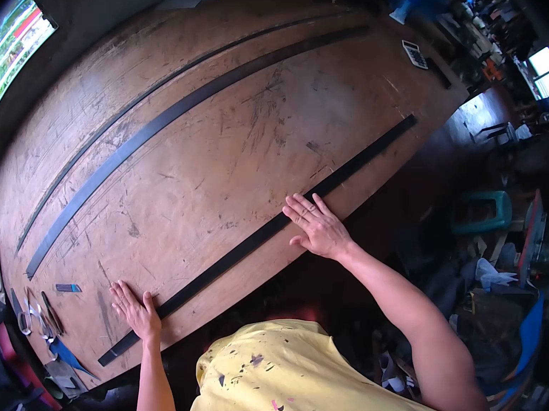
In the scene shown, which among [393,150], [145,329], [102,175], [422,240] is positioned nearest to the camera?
[145,329]

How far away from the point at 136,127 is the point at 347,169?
578 mm

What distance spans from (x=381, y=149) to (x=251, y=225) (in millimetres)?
411

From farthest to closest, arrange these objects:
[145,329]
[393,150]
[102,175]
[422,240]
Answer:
[422,240] → [393,150] → [102,175] → [145,329]

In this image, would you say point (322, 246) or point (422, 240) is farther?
point (422, 240)

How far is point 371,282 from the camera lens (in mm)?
372

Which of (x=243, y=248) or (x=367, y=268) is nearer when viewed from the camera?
(x=367, y=268)

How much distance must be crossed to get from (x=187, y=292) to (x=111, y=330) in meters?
0.291

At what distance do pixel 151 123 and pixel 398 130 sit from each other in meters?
0.710

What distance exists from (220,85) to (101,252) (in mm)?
553

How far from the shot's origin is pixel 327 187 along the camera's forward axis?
52.0 cm

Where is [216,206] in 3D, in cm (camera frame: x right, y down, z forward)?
(-13.3, 0.2, 48.8)

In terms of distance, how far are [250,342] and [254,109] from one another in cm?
52.1

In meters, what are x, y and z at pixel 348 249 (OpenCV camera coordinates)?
(0.159, 0.094, 0.445)

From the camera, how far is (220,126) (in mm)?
507

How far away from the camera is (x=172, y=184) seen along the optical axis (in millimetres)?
482

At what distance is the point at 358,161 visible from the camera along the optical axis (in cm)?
53.8

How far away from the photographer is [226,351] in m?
0.306

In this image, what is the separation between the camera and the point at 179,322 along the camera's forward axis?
0.444 metres

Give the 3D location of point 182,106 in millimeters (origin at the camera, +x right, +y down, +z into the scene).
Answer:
(-244, -268, 502)

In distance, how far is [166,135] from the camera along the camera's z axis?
0.488 m

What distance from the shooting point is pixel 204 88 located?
0.515 metres

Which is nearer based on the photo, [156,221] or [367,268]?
[367,268]
